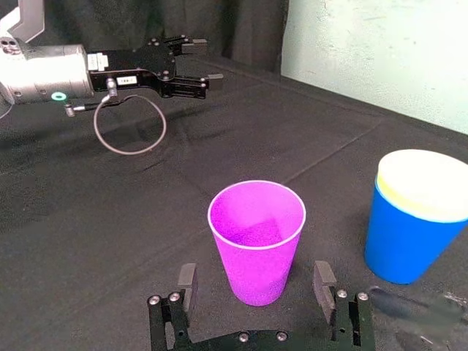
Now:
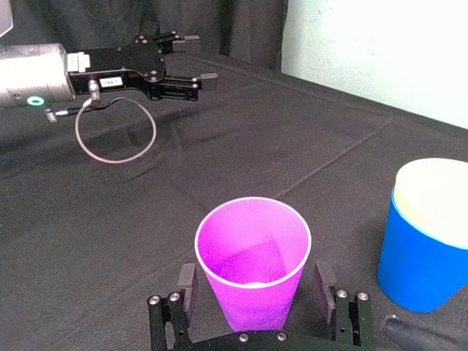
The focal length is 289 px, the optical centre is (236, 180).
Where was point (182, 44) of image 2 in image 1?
[191, 47]
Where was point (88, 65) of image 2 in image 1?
[106, 65]
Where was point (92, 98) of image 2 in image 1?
[110, 94]
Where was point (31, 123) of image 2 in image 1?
[44, 118]
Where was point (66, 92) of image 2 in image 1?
[86, 89]
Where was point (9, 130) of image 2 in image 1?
[24, 125]
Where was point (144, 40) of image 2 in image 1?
[156, 43]
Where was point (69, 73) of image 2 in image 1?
[89, 71]
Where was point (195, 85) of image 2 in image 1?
[203, 85]
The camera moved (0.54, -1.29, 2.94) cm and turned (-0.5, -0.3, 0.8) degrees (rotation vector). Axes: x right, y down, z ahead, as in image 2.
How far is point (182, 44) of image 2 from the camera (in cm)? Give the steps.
Same point in image 1: (191, 47)
Lens distortion: small
Without the rotation = (191, 47) rotated by (0.5, 0.3, -0.8) degrees = (190, 45)
Parallax in x = 190 - 182 = 8 px, too small to triangulate
Depth: about 35.0 cm
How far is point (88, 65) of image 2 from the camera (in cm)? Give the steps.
Same point in image 1: (106, 65)
Lens distortion: small
Without the rotation = (106, 65) rotated by (0.5, 0.3, -0.8) degrees = (106, 64)
Parallax in x = 106 - 88 = 18 px
Pixels from centre = 106 - 236 = -130 px
Depth = (focal length * move right - pixels from centre * move ahead) / parallax = (289 * 0.54 - (-130) * 2.94) / 18 = (156.06 - (-382.2)) / 18 = 538.26 / 18 = 29.9 cm
